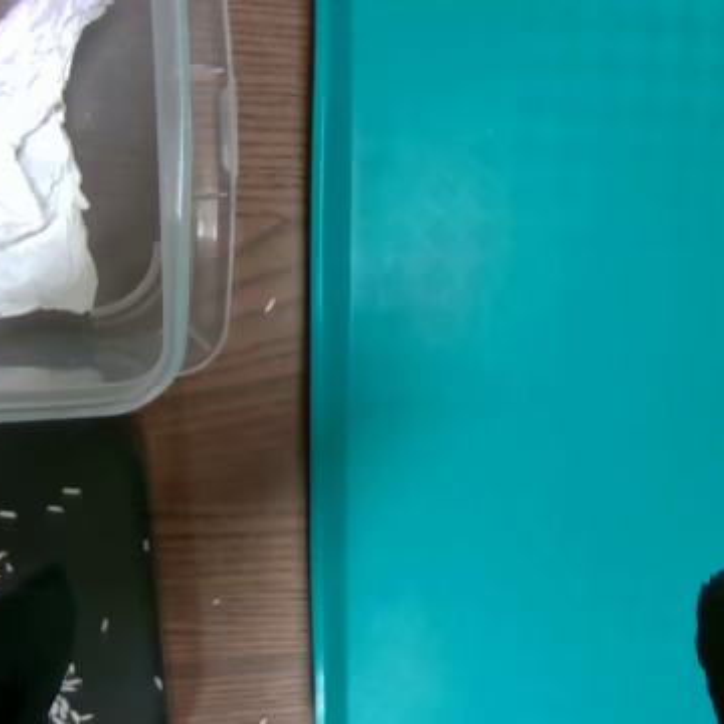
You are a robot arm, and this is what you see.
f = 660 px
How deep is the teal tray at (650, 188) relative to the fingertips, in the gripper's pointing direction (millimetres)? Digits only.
219
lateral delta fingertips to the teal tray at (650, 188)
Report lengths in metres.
right by 0.115
